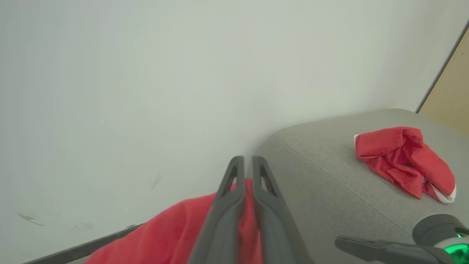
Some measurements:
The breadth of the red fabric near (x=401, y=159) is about 114 millimeters.
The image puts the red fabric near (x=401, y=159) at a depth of 489 millimeters.
